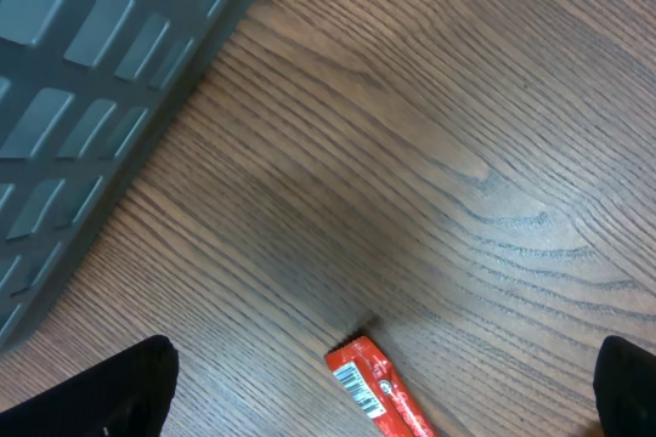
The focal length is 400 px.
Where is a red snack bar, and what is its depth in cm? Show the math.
Location: (358, 363)
Edges: (363, 410), (400, 379)
Size in pixels = √((400 - 363)² + (410 - 379)²) = 48 px
Actual size ≈ 2.7 cm
Depth = focal length × actual size / size in pixels = 400 × 2.7 / 48 = 22.5 cm
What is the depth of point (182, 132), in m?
0.218
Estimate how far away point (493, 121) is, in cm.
21.0
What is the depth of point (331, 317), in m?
0.223
